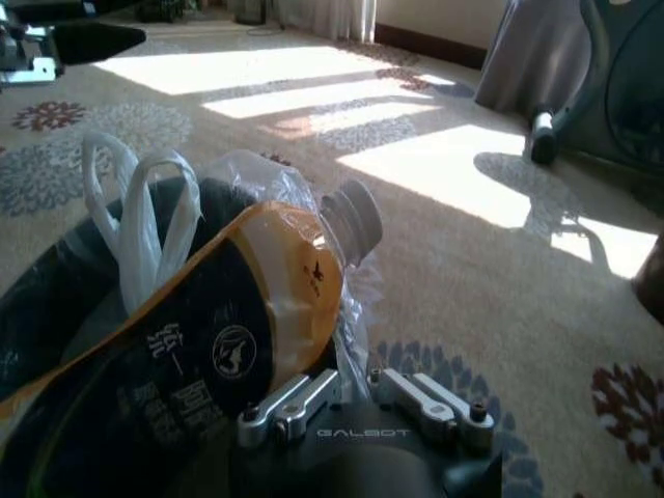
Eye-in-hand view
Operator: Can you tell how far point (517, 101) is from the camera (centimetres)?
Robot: 161.9 centimetres
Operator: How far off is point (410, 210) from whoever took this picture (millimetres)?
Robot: 992 millimetres
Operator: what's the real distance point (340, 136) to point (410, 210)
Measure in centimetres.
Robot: 42.4 centimetres
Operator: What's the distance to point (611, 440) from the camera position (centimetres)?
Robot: 57.7 centimetres
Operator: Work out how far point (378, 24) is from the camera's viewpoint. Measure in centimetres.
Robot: 229.9 centimetres
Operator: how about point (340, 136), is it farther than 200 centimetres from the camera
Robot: No
